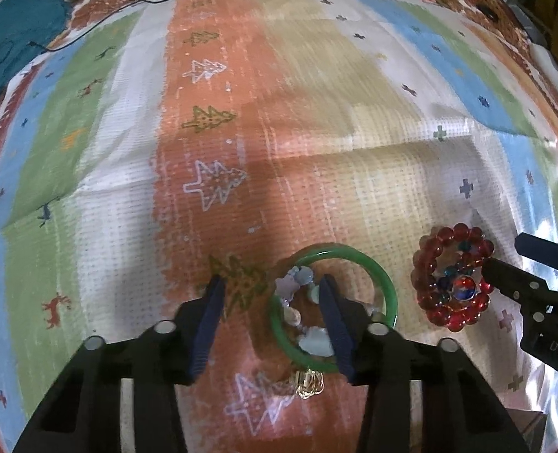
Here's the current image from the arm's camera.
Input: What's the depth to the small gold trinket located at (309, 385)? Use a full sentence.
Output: Looking through the camera, the small gold trinket located at (309, 385) is about 11.6 cm away.
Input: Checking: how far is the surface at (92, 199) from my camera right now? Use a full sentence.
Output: From the lens, the surface at (92, 199) is about 14.2 cm away.
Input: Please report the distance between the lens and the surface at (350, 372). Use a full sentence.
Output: In camera coordinates, the surface at (350, 372) has a depth of 6.6 cm.
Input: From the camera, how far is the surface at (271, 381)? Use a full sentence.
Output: The z-distance from the camera to the surface at (271, 381) is 11.5 cm.
